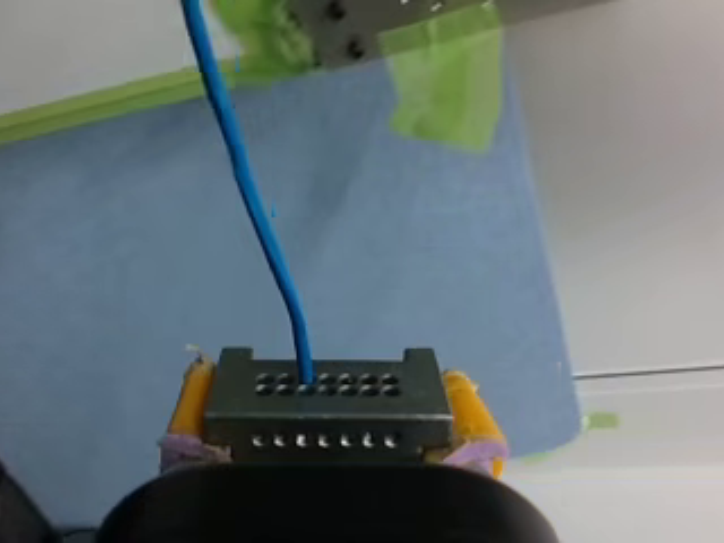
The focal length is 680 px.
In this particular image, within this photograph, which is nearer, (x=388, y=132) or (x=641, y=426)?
(x=388, y=132)

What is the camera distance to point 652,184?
66.5 cm

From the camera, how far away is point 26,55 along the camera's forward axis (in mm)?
460

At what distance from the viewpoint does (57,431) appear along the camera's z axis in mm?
753

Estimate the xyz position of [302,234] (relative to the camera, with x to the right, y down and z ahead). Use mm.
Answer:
(-57, -36, 647)

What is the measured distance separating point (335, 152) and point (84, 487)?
51.8cm

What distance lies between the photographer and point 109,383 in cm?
72.5

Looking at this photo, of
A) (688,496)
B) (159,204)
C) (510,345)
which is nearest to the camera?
(159,204)

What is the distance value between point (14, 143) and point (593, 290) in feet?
1.91

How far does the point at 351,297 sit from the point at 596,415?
0.38 metres

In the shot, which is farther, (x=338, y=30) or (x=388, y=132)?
(x=388, y=132)

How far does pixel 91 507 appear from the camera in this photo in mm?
816

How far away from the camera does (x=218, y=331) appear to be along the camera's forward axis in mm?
697

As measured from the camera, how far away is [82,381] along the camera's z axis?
2.366 feet

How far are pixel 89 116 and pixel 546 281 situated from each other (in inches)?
17.22

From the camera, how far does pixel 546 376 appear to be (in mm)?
742

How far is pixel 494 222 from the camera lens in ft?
2.09

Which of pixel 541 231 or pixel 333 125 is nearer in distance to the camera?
pixel 333 125

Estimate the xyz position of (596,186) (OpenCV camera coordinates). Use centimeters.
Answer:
(22.4, -8.1, 67.4)

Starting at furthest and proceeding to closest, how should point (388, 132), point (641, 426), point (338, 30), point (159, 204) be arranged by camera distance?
point (641, 426) → point (159, 204) → point (388, 132) → point (338, 30)

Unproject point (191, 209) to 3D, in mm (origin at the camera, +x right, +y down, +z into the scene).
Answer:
(-160, -58, 630)

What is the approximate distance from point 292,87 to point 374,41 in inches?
6.17

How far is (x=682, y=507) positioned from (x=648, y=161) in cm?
55.0
